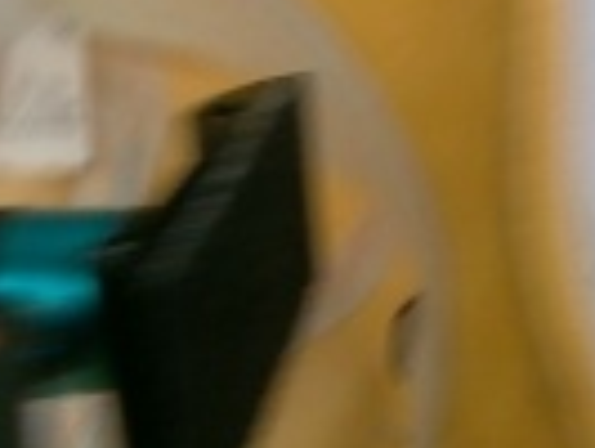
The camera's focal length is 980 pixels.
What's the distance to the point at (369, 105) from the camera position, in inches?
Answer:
approximately 8.1 in
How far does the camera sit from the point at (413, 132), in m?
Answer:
approximately 0.200 m
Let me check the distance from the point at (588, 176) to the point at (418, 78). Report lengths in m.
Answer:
approximately 0.041 m
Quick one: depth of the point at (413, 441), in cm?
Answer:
approximately 17.9 cm
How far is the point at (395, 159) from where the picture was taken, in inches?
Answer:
approximately 7.9 in
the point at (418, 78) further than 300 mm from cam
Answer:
nope
